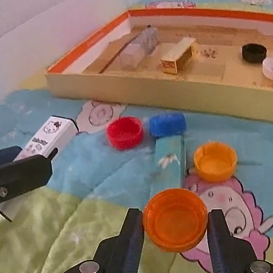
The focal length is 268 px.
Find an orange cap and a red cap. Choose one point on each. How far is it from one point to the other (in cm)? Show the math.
Orange cap: at (176, 226), depth ≈ 12.1 cm
Red cap: at (125, 132), depth ≈ 23.1 cm
Difference in the image plane ≈ 6.6 cm
Depth difference = 23.1 − 12.1 = 11.0 cm
Total distance = √(difference in the image plane² + depth difference²) = √(6.6² + 11.0²) = 12.8 cm
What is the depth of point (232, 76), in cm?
28.0
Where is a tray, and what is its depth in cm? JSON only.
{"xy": [182, 94], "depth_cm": 23.5}
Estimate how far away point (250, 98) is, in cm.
21.7
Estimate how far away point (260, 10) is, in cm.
47.9
